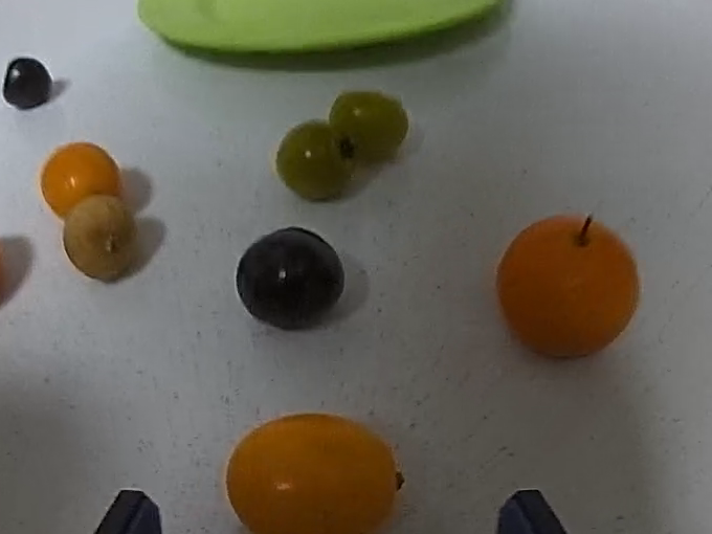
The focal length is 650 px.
Would moving the gripper leftward in the image take it from the dark plum toward the stemmed orange at <570, 288>?
1. yes
2. no
=> 2
Looking at this photo, which side of the stemmed orange at <570, 288> holds the dark plum, left or right?
1. right
2. left
=> 2
